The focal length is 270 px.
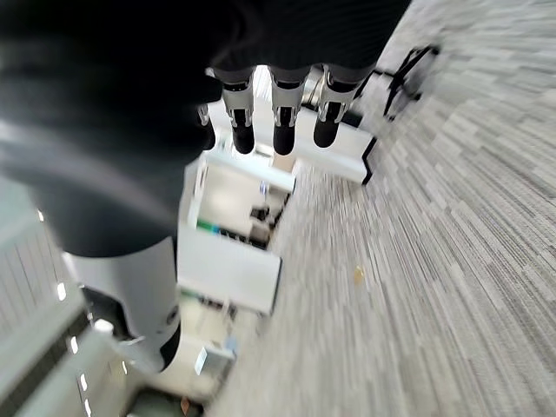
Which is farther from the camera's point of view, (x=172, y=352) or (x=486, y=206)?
(x=486, y=206)

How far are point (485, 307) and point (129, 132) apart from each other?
915mm

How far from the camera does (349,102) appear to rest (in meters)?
0.14

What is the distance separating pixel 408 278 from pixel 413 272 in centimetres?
2.8

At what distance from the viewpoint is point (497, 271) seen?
28.24 inches

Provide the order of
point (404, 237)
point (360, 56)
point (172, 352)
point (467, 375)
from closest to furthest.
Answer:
point (360, 56) < point (172, 352) < point (467, 375) < point (404, 237)

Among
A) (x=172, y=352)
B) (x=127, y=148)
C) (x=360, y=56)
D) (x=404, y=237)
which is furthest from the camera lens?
(x=404, y=237)

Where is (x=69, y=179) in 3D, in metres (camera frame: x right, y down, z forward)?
(-0.035, -0.008, 0.050)

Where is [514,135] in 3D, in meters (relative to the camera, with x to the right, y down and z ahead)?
(0.743, -0.258, 0.818)

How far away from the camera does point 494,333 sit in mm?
662

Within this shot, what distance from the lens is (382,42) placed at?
0.07 m

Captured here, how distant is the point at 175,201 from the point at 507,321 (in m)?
0.86

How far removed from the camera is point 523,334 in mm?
601

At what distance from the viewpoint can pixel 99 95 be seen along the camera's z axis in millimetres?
43

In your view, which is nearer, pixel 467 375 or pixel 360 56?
pixel 360 56

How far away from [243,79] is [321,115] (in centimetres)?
6.6

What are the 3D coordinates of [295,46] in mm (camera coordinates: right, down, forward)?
(7, -42, 67)

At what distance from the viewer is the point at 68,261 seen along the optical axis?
0.06 m

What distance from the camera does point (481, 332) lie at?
0.69 meters

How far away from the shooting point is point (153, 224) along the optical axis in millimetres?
61

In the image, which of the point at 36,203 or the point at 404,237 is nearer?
the point at 36,203

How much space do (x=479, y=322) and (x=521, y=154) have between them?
48.8cm
